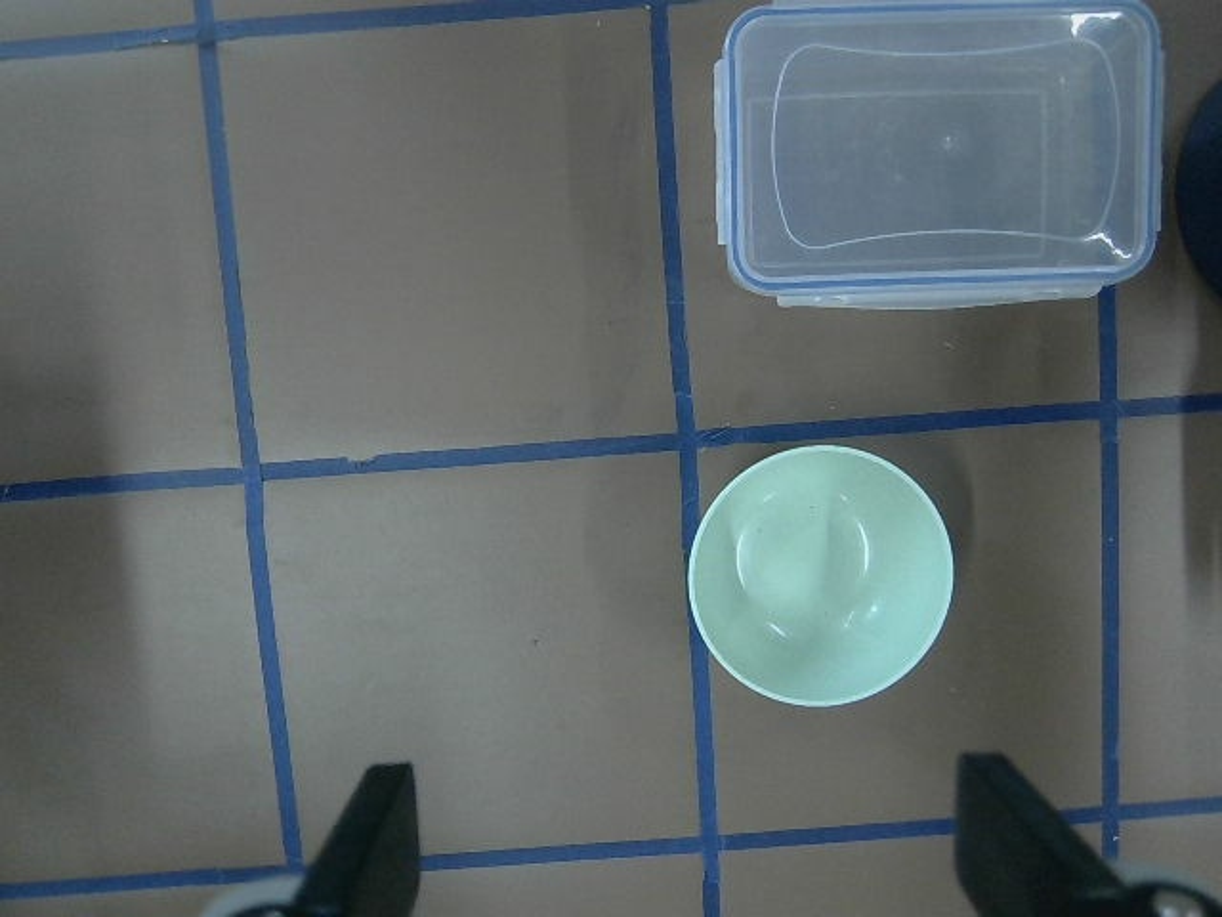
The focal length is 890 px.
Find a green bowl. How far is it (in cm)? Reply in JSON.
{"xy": [821, 572], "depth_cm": 49.6}
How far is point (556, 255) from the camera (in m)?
0.481
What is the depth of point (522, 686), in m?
0.510
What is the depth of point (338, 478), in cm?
49.6
